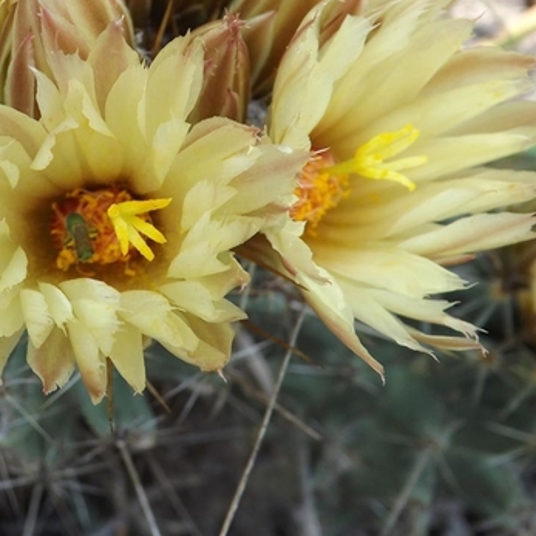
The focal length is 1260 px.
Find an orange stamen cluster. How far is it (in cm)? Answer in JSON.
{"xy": [94, 226], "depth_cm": 18.6}
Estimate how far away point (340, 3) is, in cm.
18.1
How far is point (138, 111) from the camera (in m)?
0.17
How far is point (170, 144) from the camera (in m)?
0.17
